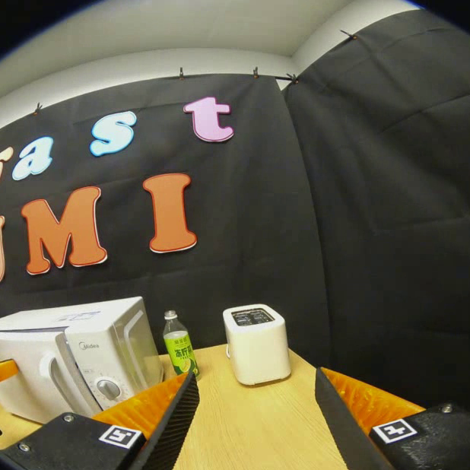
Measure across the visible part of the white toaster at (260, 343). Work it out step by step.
Physical size ~ 12.8 cm
Edges: (227, 348), (287, 340)
Size in the image = sqrt((287 - 227)**2 + (348 - 340)**2) = 61 px
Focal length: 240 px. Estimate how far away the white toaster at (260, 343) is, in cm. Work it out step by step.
Depth = focal length * physical size / size in the image = 240 * 12.8 / 61 = 50.4 cm
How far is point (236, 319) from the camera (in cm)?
55.0
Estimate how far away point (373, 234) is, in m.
0.763
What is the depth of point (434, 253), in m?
0.554
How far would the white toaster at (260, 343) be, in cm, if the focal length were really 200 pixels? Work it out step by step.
Depth = focal length * physical size / size in the image = 200 * 12.8 / 61 = 42.0 cm
